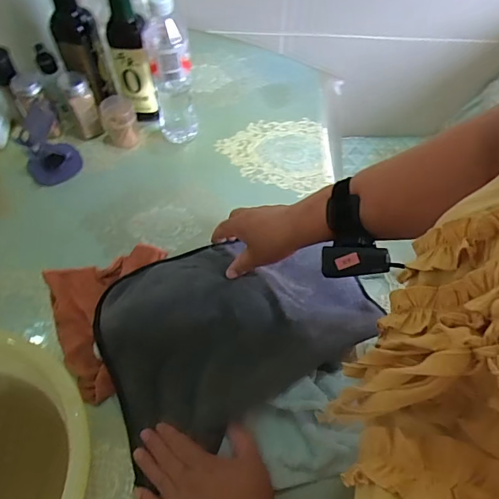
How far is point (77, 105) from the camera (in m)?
0.705
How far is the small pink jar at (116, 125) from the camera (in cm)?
72.8
